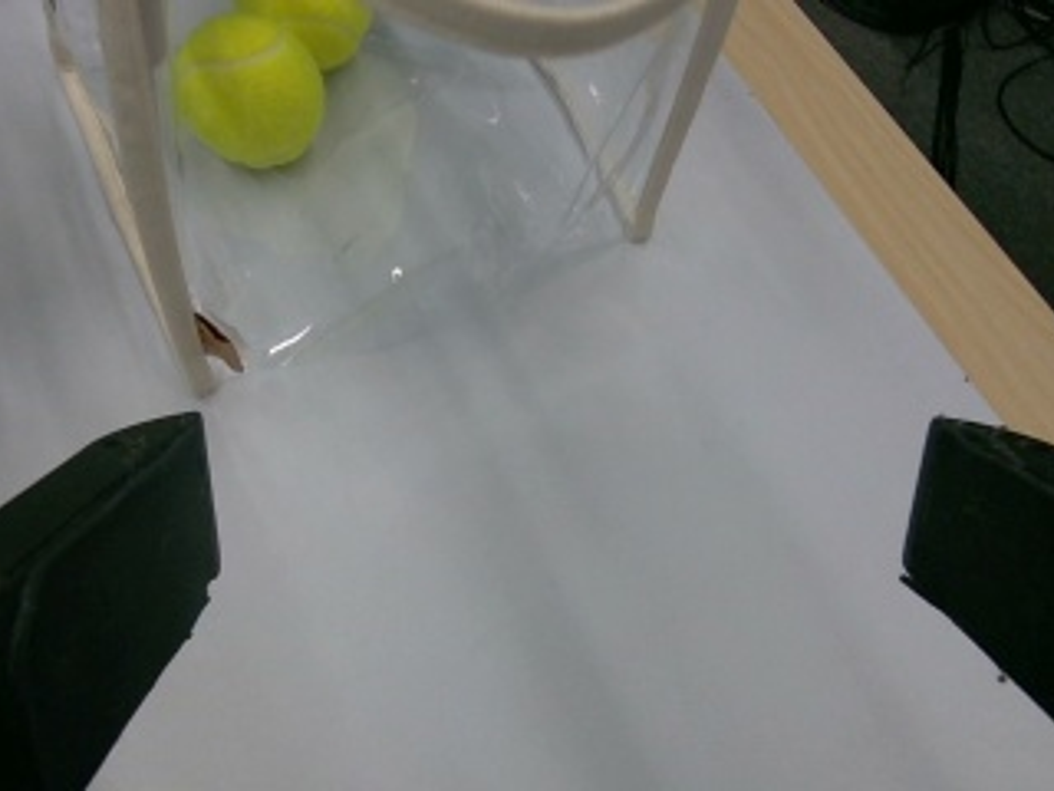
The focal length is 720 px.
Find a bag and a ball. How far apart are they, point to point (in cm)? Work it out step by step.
Bag: pixel (429, 212), depth ≈ 36.1 cm
Ball: pixel (248, 90), depth ≈ 30.9 cm
Gap in the image plane ≈ 8.4 cm
Depth gap = 36.1 − 30.9 = 5.2 cm
Straight-line distance = √(gap in the image plane² + depth gap²) = √(8.4² + 5.2²) = 9.9 cm
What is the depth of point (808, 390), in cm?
34.1
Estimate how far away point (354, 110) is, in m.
0.382
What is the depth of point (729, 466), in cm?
32.1
